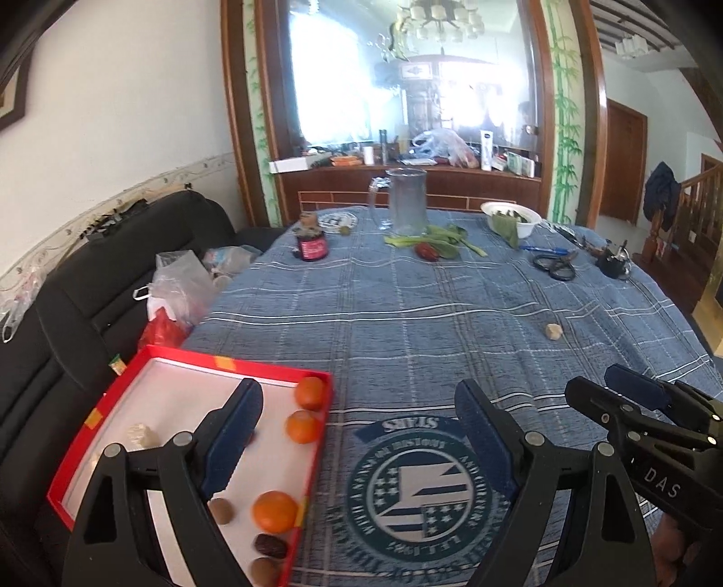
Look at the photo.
Question: Which is nearer in depth, pixel 258,230 or pixel 238,296?
[A] pixel 258,230 [B] pixel 238,296
Answer: B

Question: Give the 3D distance separating pixel 245,94 and pixel 352,287.
[A] 16 in [B] 30 in [C] 57 in [D] 9 in
Answer: C

Question: For this image, determine the depth of pixel 272,496.
[A] 9 in [B] 4 in [C] 6 in
Answer: C

Question: Which lies at the greater depth: pixel 489,328 or pixel 300,294?
[A] pixel 489,328 [B] pixel 300,294
Answer: B

Question: How far away from the viewer does pixel 245,94 sit?
[A] 128 in [B] 74 in [C] 43 in [D] 25 in
Answer: C

Question: How far away does pixel 352,287 sit from the point where this was shot?
[A] 81 in [B] 37 in [C] 17 in [D] 8 in
Answer: C

